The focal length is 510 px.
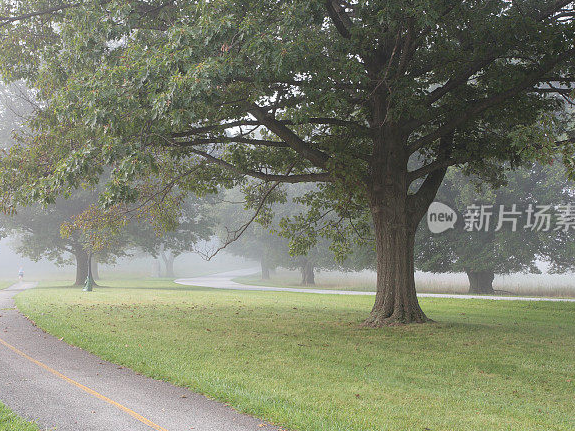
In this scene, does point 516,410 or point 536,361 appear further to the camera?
point 536,361

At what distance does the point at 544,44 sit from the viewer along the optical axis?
36.1 feet

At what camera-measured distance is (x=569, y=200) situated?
2799cm

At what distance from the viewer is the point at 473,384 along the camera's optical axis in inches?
307

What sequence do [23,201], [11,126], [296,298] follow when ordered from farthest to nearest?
[11,126], [296,298], [23,201]

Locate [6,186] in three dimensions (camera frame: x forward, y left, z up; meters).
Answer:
(11.92, 6.79, 0.70)

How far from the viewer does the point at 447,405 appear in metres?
6.51

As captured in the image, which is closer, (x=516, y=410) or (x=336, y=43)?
(x=516, y=410)

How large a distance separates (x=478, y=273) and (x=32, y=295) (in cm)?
2399

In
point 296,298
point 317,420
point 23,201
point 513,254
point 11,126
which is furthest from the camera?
point 11,126

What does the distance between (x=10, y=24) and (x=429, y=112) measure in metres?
11.1

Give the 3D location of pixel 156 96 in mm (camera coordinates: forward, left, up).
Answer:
(8667, 2253, 2045)

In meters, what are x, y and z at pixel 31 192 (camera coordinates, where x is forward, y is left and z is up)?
(10.77, 5.57, 0.50)

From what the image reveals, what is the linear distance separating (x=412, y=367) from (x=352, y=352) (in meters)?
1.39

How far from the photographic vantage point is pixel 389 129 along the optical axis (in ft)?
43.8

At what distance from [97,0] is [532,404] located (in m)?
11.0

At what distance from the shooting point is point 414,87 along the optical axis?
11129 mm

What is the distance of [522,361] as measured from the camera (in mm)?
9515

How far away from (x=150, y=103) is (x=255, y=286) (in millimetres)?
31356

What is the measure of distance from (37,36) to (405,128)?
1008 cm

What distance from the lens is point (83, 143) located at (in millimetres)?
12096

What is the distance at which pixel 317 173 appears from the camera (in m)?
14.0
